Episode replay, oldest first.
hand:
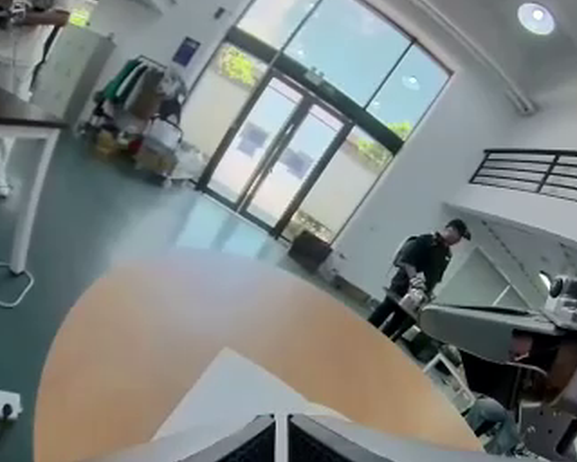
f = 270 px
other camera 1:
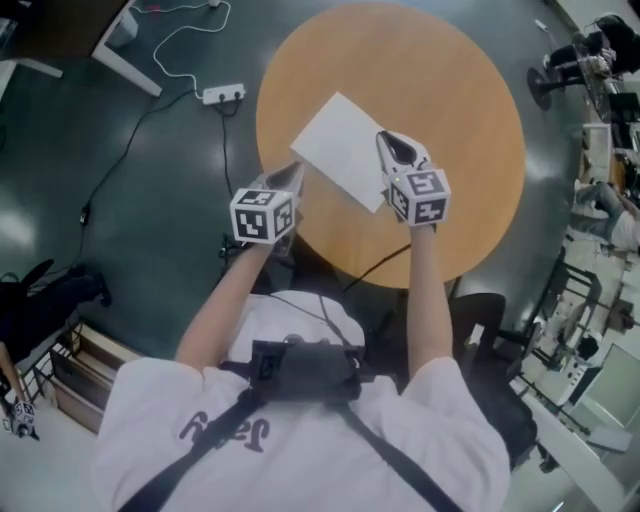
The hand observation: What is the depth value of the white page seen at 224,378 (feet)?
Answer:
Seen from the camera, the white page seen at 224,378 lies at a depth of 1.0 feet.
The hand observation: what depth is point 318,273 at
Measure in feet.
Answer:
The camera's distance to point 318,273 comes out to 14.6 feet.
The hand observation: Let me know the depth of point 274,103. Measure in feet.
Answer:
From the lens, point 274,103 is about 14.4 feet away.
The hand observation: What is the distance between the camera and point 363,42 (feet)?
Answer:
The distance between the lens and point 363,42 is 13.7 feet.
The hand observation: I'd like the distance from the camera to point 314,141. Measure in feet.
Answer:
From the lens, point 314,141 is about 14.9 feet away.
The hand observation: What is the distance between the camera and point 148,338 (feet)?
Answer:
The camera sees point 148,338 at a depth of 1.0 feet.
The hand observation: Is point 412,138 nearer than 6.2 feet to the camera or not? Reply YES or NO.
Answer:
NO.
